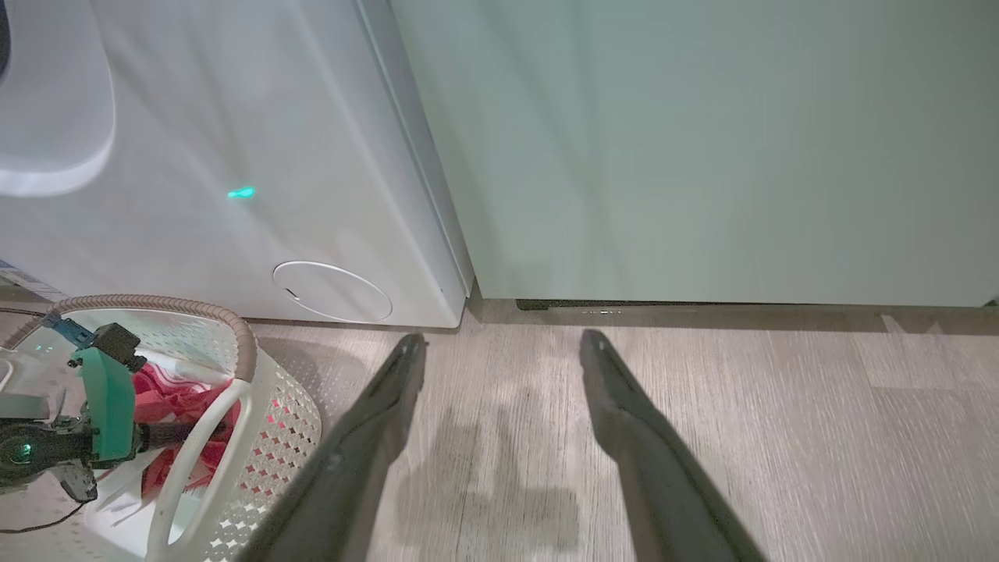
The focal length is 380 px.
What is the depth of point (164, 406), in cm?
36.6
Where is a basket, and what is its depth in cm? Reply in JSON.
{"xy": [258, 406], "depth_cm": 27.9}
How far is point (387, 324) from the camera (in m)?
0.419
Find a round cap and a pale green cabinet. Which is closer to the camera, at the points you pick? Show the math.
Round cap: at (332, 290), depth ≈ 36.3 cm
Pale green cabinet: at (703, 155), depth ≈ 19.8 cm
Comparison: 19.8 < 36.3
Answer: pale green cabinet
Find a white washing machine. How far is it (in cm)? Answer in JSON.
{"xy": [234, 116], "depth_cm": 20.4}
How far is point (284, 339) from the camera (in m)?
0.463
